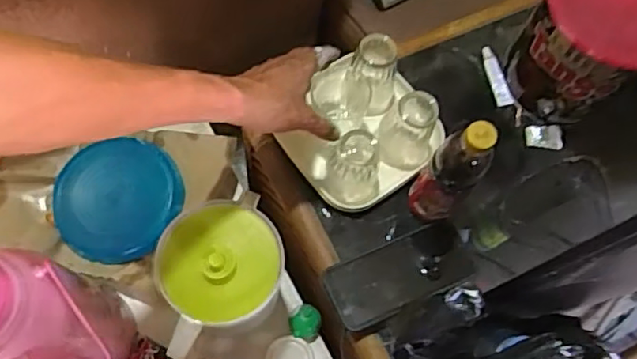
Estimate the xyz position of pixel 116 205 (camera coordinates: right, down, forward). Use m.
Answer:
(-0.275, 0.035, 0.805)

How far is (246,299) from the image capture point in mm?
634

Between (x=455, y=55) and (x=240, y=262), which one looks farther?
(x=455, y=55)

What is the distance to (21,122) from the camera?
1.219 ft

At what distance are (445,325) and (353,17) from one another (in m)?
0.674

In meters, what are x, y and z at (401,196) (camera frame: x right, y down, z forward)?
(0.101, 0.021, 0.715)

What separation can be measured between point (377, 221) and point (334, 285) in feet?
0.309

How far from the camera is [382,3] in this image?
100.2cm

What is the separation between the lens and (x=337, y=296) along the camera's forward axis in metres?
0.659

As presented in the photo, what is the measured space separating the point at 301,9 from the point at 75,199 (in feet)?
1.572

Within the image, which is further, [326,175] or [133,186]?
[133,186]

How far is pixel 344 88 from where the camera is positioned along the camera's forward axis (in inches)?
28.86

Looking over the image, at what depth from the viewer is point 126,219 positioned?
805mm

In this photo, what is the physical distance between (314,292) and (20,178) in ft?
1.404

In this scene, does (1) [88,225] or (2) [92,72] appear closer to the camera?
(2) [92,72]

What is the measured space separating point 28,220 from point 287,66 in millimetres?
450

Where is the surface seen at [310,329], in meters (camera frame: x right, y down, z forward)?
(-0.011, 0.200, 0.789)

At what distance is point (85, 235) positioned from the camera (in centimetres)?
79.6

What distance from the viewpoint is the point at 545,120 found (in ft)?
2.506

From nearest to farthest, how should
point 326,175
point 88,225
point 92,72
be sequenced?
point 92,72
point 326,175
point 88,225

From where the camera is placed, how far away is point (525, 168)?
744mm

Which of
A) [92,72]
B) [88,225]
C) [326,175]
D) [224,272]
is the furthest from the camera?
[88,225]

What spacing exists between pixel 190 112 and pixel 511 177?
1.430 ft
